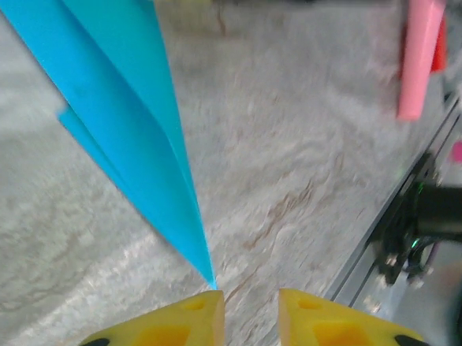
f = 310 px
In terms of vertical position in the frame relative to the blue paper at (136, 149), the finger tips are further down.
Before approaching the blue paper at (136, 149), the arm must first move 4.6 cm left and 3.2 cm up.
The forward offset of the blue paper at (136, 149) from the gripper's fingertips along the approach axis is 5.2 cm.
